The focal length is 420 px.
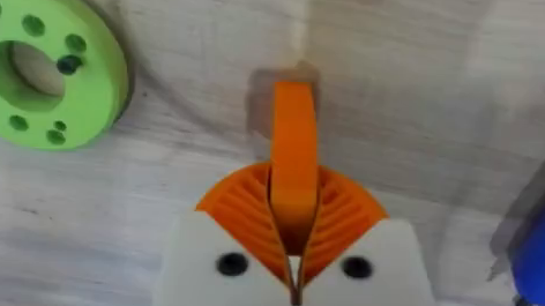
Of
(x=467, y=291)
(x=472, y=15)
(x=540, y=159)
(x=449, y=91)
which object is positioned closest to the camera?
(x=472, y=15)

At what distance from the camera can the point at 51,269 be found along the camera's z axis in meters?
0.319

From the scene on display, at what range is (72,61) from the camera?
0.647 feet

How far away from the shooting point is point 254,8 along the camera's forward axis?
207 mm

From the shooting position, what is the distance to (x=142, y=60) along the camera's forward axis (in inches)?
8.83

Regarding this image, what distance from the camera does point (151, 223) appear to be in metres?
0.288

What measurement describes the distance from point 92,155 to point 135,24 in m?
0.090

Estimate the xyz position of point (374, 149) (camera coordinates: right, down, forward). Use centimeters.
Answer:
(6.0, -0.2, 24.8)

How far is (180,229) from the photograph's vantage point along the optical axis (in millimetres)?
153

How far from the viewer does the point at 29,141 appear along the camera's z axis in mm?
231

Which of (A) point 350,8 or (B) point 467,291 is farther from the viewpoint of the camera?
(B) point 467,291

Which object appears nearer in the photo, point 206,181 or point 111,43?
point 111,43

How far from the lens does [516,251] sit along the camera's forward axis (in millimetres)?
287

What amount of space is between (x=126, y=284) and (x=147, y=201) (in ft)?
0.289

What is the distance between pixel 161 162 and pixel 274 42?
10.3 cm

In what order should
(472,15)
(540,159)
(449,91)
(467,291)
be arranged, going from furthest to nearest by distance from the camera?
(467,291) > (540,159) > (449,91) > (472,15)

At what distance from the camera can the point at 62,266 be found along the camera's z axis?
12.44 inches

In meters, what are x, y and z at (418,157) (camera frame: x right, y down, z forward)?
(0.087, 0.003, 0.250)

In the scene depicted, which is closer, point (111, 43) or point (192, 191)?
point (111, 43)

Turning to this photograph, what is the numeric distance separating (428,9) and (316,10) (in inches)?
2.14

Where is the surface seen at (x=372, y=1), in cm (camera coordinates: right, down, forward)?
(4.8, -7.3, 20.2)

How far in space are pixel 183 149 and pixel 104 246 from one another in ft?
0.348

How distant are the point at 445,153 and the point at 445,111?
28mm
